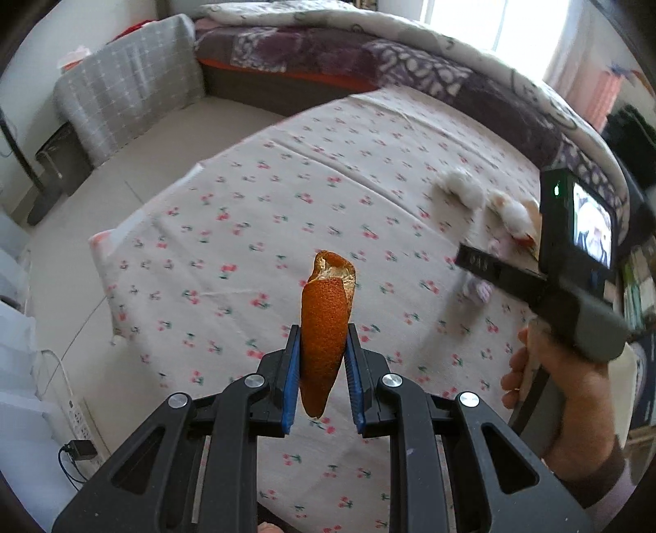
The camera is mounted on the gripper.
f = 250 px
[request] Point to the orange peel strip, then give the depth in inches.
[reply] 324,328, 4.2 in
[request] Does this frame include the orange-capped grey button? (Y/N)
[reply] N.
